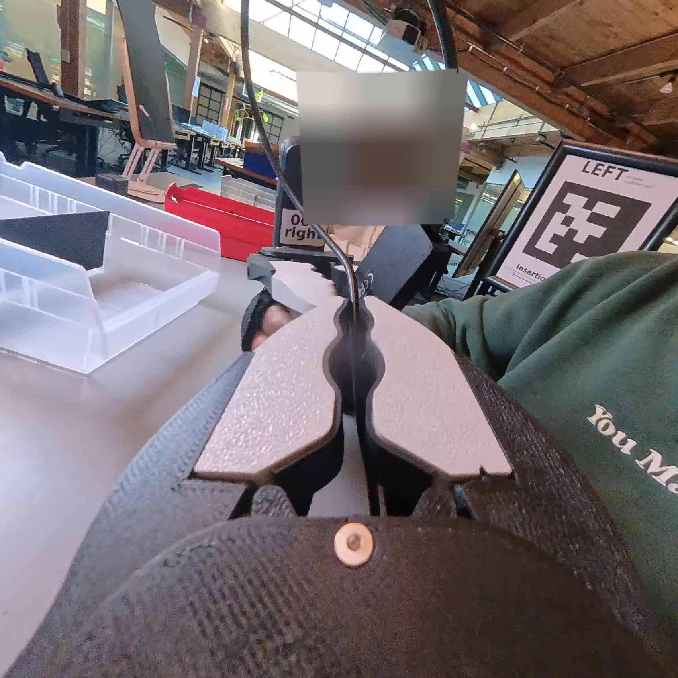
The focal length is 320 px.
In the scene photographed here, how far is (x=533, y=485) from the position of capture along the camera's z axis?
0.062 m

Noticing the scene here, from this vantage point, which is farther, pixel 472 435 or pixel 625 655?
pixel 472 435

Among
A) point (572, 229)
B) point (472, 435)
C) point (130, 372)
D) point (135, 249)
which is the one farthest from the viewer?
point (572, 229)

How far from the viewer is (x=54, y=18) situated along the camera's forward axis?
410.6 centimetres

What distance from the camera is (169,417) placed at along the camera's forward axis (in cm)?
27.7

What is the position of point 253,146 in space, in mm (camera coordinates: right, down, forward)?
(-665, -1530, 2515)

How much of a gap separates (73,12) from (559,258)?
5.961 m

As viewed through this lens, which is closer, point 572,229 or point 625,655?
point 625,655

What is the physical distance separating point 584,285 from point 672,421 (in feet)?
0.524

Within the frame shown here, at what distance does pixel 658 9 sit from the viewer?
275.5 centimetres

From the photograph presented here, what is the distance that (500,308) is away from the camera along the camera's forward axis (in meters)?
0.400

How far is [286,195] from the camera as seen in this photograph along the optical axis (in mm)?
247

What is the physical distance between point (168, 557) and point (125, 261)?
48.6 cm

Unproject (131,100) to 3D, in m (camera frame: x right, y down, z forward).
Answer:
(-0.527, -0.615, 0.827)

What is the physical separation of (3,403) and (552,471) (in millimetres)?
330

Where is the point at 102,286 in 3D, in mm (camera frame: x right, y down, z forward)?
(-290, -67, 414)

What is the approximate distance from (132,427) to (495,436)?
0.270 meters

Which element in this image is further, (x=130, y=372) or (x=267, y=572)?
(x=130, y=372)

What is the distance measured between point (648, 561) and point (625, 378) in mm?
125

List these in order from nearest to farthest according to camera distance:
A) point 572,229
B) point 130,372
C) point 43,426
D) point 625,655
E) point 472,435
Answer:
point 625,655, point 472,435, point 43,426, point 130,372, point 572,229

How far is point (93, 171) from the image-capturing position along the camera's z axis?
3.513m

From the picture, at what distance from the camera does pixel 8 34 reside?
411.6 centimetres

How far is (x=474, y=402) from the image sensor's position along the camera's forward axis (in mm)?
79
